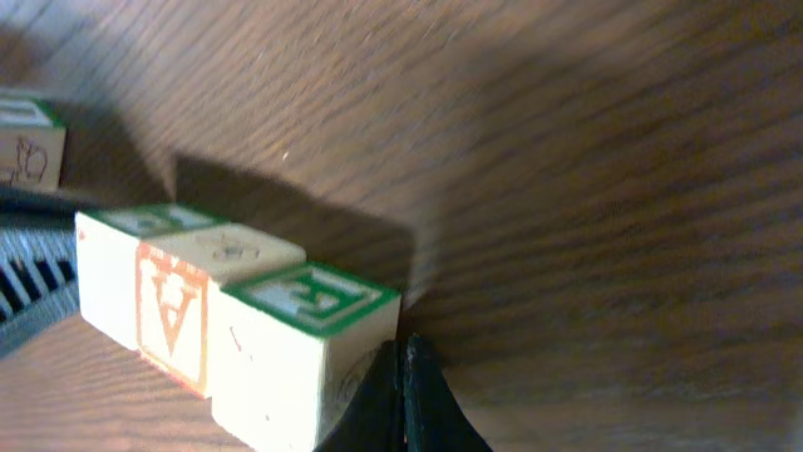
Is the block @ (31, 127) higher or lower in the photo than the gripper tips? higher
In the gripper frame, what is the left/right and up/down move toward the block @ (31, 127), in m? left 0.144 and up 0.040
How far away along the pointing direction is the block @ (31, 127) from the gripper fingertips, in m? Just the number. 0.087
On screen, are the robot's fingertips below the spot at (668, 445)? no
